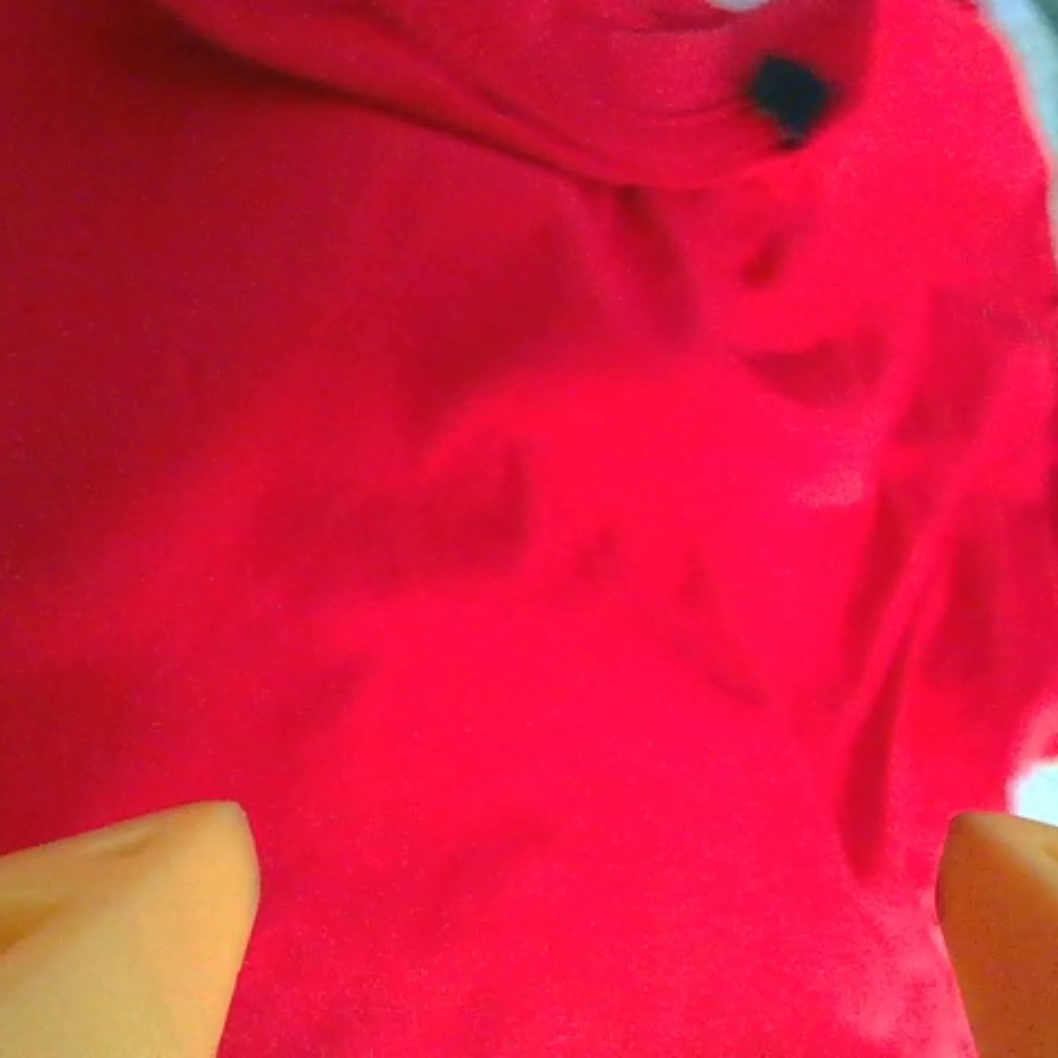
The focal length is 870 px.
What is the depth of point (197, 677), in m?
0.112
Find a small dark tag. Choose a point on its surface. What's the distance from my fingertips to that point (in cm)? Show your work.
Where the fingertips would meet: at (596, 852), depth ~ 9.4 cm
Small dark tag: at (785, 91), depth ~ 18.1 cm
Ahead = object depth - fingertip depth = 18.1 - 9.4 = 8.7 cm
Right of the fingertips ~ 4.1 cm
Down from the fingertips ~ -12.8 cm
Distance = sqrt(ahead**2 + right**2 + down**2) = sqrt(8.7**2 + 4.1**2 + (-12.8)**2) = 16.0 cm
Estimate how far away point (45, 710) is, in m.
0.101
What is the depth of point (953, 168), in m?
0.249
